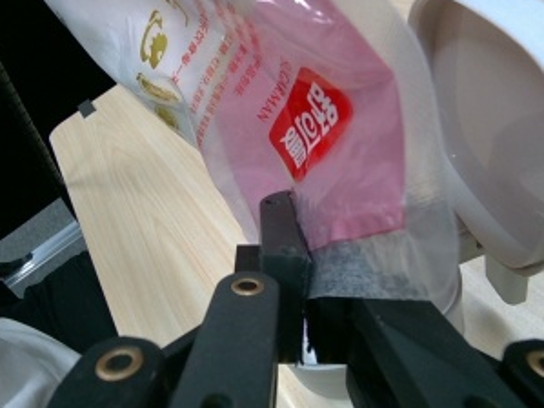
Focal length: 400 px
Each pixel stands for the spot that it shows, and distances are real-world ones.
Any idea how far pixel <413, 345> is from pixel <397, 294>?
Answer: 0.014 metres
Estimate the camera's range to pixel <328, 186>.
1. 0.085 metres
2. 0.009 metres
3. 0.019 metres
4. 0.040 metres
Answer: 1
What depth would a depth sensor at the camera report for pixel <423, 223>?
1. 0.072 metres
2. 0.041 metres
Answer: 1
